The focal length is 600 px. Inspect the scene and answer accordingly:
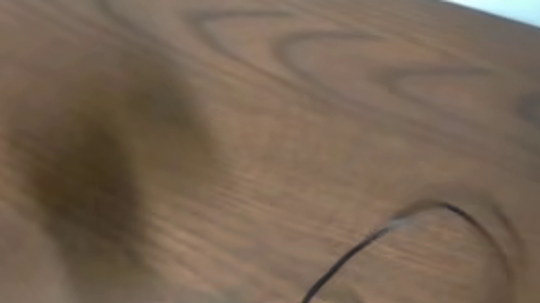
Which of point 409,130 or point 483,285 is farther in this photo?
point 409,130

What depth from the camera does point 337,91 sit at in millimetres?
572

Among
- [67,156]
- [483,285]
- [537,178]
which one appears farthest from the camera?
[67,156]

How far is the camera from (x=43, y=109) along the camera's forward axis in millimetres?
595

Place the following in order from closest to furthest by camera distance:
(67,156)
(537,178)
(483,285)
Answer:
1. (483,285)
2. (537,178)
3. (67,156)

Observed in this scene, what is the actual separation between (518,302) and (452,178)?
12.1 centimetres

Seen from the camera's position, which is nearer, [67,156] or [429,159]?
[429,159]

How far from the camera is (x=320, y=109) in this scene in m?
0.57

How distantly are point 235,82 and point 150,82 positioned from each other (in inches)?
3.25

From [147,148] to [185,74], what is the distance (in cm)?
8.3

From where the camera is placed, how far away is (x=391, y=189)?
0.53 meters

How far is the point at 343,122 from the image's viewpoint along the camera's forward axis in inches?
21.98

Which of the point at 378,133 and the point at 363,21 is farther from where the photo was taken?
the point at 363,21

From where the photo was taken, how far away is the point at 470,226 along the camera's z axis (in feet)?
1.66

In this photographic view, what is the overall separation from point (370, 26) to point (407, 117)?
4.12 inches

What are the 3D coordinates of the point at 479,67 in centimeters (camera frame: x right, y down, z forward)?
(20.3, -8.1, 56.7)

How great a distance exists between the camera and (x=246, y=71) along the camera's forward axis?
0.59 m

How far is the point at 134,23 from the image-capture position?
62.4 cm

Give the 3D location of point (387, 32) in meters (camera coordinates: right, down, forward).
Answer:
(0.117, -0.117, 0.593)

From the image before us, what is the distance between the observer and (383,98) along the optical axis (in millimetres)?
565

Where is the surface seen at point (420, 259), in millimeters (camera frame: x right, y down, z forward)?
(130, 93, 500)

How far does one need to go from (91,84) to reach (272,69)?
0.18 metres

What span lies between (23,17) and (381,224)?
1.370 feet
